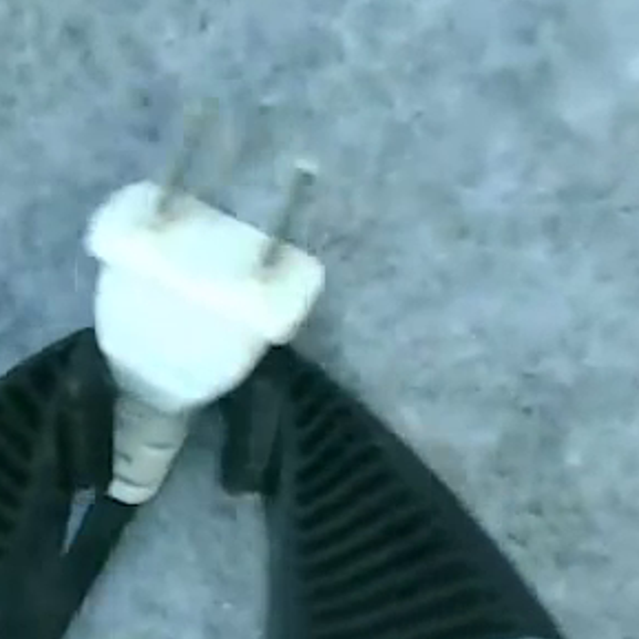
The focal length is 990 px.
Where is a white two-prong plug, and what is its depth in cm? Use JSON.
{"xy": [200, 290], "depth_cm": 10.0}
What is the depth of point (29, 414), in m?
0.10
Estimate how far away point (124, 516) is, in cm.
12.5
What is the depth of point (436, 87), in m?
0.10
